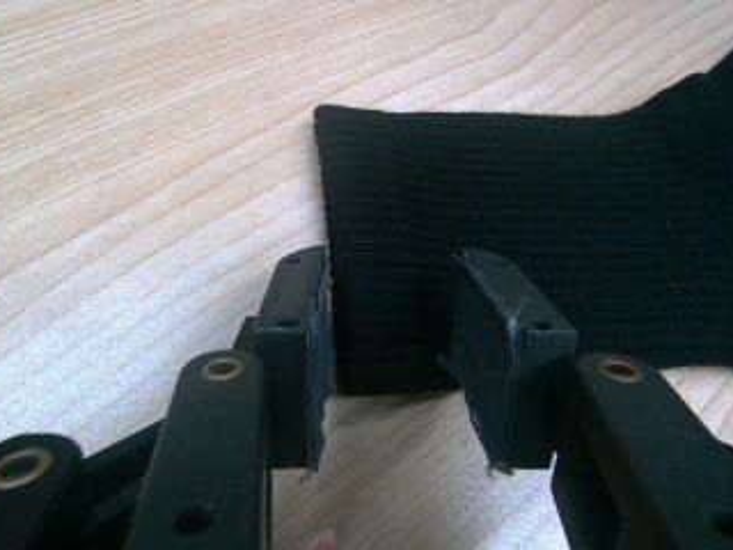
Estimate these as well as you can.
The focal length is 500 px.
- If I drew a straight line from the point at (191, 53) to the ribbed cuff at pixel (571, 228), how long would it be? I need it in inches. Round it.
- Roughly 4 inches in a straight line.
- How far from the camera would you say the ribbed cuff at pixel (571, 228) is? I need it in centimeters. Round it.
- The ribbed cuff at pixel (571, 228) sits about 12 centimeters away.
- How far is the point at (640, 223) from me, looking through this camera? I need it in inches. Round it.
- I'd say 5 inches.
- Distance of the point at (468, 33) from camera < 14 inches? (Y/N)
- Y
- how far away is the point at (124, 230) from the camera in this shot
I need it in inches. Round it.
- Somewhere near 5 inches.
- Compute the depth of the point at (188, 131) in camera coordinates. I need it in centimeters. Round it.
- About 13 centimeters from the camera.
